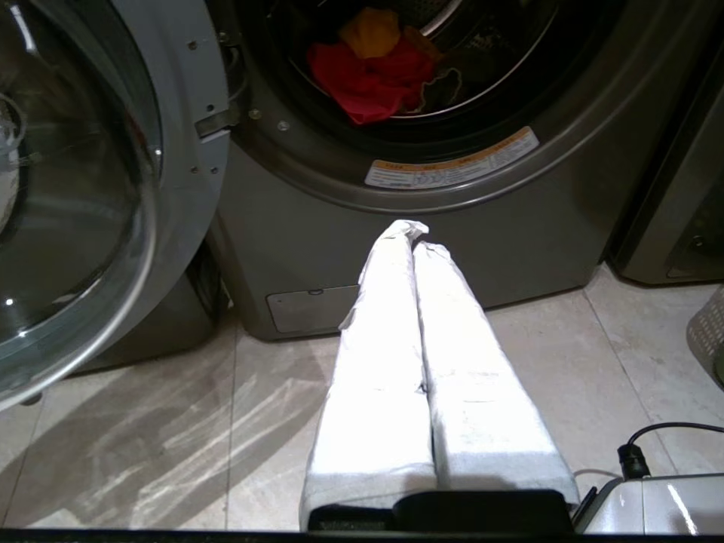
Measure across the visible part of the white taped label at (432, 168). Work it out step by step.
Physical span ≈ 23.6 cm
Endpoints: (366, 183), (538, 144)
Span in pixels = √((538 - 366)² + (183 - 144)²) = 176 px
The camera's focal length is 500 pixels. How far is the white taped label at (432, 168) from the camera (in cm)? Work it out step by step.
Distance from the camera = focal length · physical span / span in pixels = 500 · 23.6 / 176 = 67.0 cm
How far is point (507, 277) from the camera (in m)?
0.833
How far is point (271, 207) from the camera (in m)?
0.636
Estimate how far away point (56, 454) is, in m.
0.775
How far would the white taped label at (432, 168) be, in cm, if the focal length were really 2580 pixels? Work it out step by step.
Distance from the camera = focal length · physical span / span in pixels = 2580 · 23.6 / 176 = 346.0 cm
